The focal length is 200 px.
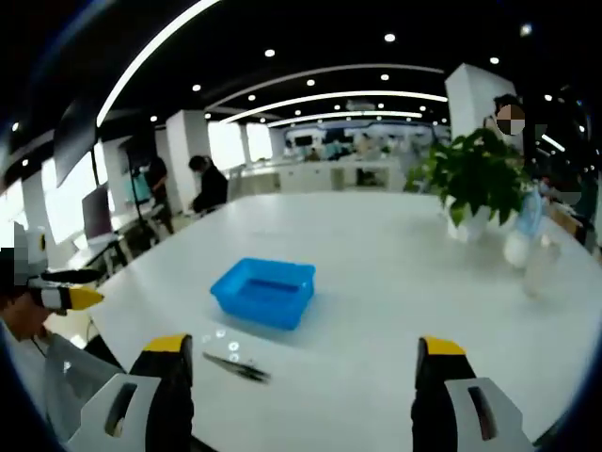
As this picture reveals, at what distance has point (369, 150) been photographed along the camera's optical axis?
177.09 inches

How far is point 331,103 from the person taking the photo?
4.627 meters

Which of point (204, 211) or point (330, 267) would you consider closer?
point (330, 267)

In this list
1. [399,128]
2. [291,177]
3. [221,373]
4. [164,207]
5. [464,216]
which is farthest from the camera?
[399,128]

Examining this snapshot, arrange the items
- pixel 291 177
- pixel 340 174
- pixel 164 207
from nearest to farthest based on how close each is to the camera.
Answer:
pixel 164 207 → pixel 291 177 → pixel 340 174

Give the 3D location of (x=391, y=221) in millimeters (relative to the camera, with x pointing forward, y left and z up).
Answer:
(649, -310, 68)

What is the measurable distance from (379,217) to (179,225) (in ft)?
12.307

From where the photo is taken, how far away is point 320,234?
0.618 meters

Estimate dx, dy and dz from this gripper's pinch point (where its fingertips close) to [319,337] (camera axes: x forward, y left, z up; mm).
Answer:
(155, -20, -86)

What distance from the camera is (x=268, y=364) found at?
0.793 feet

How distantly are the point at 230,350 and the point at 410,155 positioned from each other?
308.0cm

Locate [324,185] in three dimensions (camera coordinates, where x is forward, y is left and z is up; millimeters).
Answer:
(2722, -291, 778)

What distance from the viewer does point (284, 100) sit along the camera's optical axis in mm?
4245

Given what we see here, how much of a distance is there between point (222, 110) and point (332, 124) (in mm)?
3032

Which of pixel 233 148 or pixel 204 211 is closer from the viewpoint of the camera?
pixel 204 211

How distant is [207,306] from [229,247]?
276mm

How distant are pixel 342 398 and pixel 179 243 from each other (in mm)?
775

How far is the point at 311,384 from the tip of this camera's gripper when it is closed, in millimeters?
149

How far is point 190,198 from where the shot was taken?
3.563m

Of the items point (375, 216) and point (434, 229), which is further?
point (375, 216)

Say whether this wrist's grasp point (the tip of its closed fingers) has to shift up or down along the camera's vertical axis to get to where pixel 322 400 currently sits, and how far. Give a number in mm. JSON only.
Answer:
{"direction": "down", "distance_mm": 133}

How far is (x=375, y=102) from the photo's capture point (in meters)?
4.270

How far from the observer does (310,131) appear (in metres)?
5.216

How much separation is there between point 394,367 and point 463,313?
0.573 ft

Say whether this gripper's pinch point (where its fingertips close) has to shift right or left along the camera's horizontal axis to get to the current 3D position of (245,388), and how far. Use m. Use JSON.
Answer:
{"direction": "left", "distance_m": 0.082}

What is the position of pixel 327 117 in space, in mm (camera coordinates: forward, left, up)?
(4861, -696, 3535)

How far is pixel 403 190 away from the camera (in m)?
2.162
